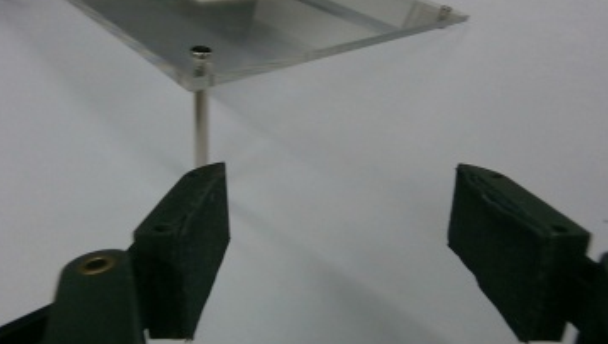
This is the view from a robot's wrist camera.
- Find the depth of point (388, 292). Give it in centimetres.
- 14.5 centimetres
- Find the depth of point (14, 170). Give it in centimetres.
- 18.5 centimetres
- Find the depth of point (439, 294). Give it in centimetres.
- 14.4 centimetres
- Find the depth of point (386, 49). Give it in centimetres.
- 25.9 centimetres
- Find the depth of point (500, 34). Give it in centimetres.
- 27.3 centimetres
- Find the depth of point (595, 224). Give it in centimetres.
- 16.5 centimetres
